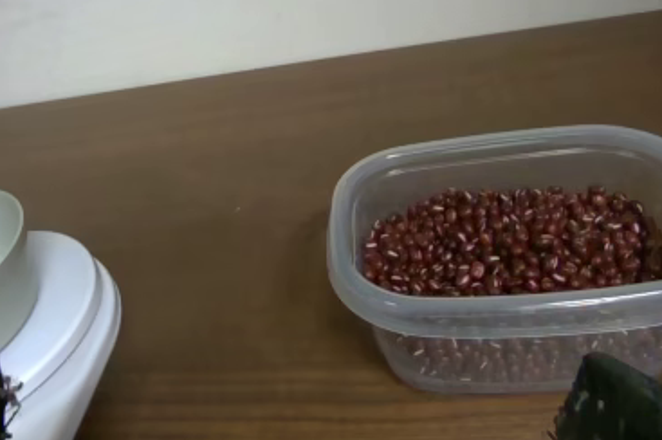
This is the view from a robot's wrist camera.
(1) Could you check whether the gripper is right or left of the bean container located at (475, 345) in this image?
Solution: Left
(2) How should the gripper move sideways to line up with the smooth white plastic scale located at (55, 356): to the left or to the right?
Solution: Left
